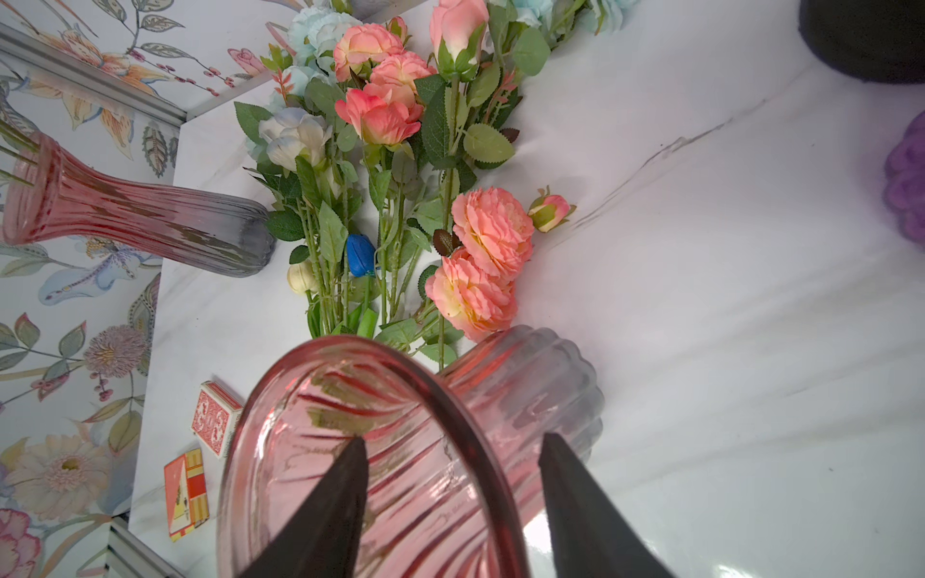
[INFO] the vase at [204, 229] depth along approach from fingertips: 310mm
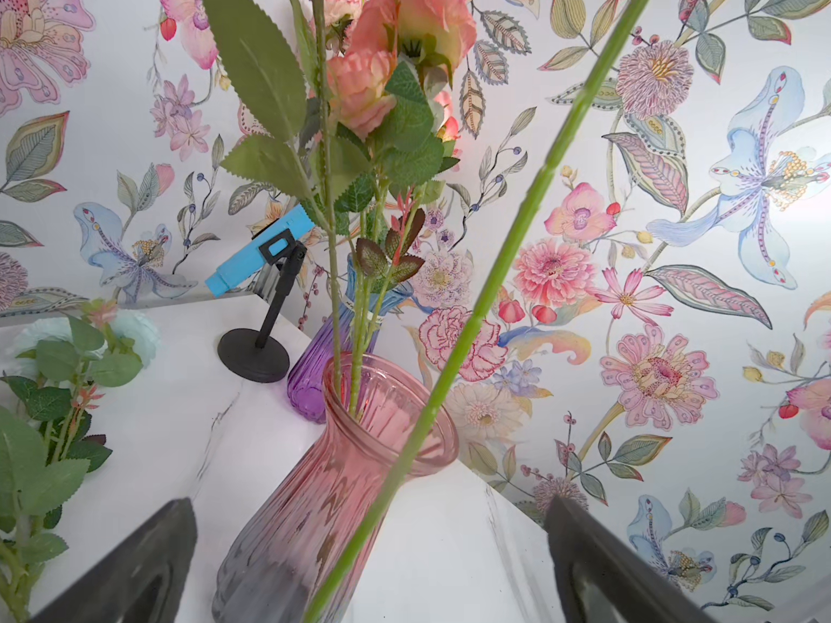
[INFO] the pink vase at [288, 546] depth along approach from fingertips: 90mm
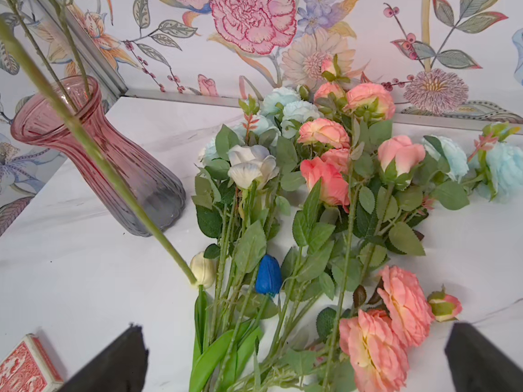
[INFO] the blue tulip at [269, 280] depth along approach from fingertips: 211mm
